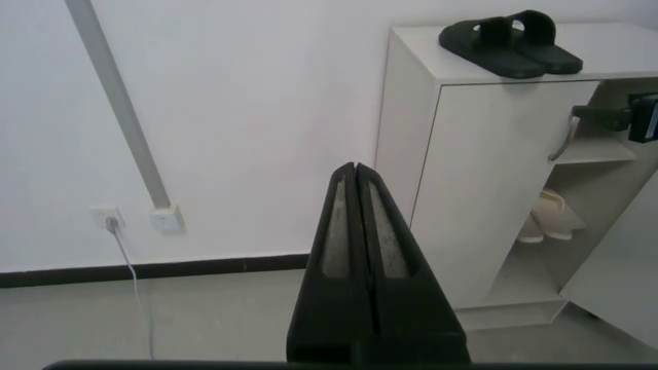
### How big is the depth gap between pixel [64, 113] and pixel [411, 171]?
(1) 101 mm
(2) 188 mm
(1) 101 mm

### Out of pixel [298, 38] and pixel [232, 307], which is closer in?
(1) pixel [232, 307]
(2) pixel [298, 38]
(2) pixel [298, 38]

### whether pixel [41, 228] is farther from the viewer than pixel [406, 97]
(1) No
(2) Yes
(2) Yes

